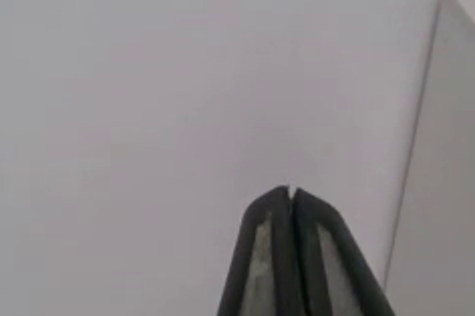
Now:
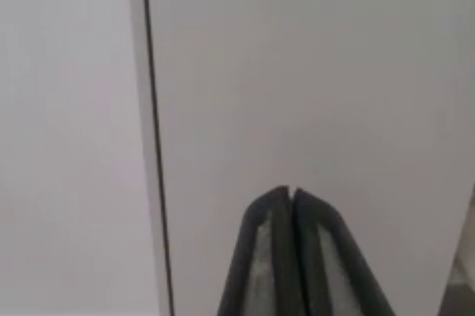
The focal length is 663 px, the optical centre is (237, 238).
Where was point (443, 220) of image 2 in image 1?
out of view
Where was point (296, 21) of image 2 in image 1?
out of view
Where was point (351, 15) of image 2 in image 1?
out of view
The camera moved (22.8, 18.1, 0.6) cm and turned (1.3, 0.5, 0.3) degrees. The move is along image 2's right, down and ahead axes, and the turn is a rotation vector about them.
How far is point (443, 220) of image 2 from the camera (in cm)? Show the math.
In image 1: out of view, so can't triangulate
Depth by eye ≈ 48.4 cm
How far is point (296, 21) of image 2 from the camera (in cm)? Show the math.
In image 1: out of view, so can't triangulate
Depth by eye ≈ 38.0 cm
